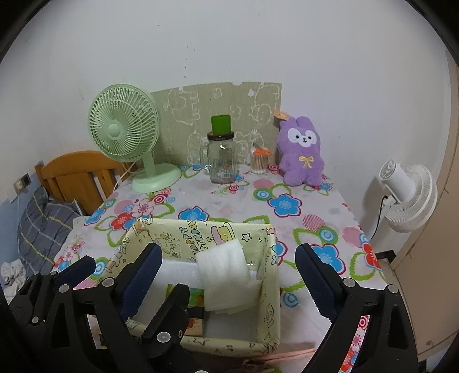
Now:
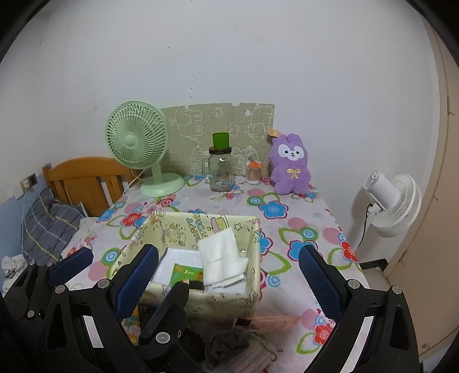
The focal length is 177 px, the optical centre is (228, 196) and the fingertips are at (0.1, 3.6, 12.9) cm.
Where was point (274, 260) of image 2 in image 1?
[290, 272]
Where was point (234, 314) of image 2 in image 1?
[244, 356]
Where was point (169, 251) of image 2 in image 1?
[162, 263]
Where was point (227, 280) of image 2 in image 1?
[235, 307]
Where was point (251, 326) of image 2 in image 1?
[267, 367]
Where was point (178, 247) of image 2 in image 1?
[172, 258]
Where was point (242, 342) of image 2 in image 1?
out of view
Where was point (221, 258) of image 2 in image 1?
[226, 280]
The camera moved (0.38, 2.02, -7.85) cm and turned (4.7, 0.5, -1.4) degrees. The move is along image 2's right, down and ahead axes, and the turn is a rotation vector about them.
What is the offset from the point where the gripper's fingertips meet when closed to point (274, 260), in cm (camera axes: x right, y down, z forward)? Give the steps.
Same point in image 1: (290, 272)
Lens distortion: too large to triangulate
Depth by eye: about 32.7 cm
Right of the camera: about 9.3 cm
Down from the camera: about 12.7 cm
From the fingertips = (right, down, depth) - fingertips = (9.3, 12.7, 32.7) - (0.1, 3.6, 12.9) = (9.2, 9.1, 19.8) cm
Is that point where the fingertips would close? no
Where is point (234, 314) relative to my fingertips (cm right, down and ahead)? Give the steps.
Same point in image 1: (244, 356)
Lens distortion: too large to triangulate
Depth by eye: about 18.7 cm
Right of the camera: about 0.8 cm
Down from the camera: about 14.8 cm
From the fingertips = (right, down, depth) - fingertips = (0.8, 14.8, 18.7) - (0.1, 3.6, 12.9) = (0.7, 11.2, 5.8) cm
Is that point where the fingertips would close? no
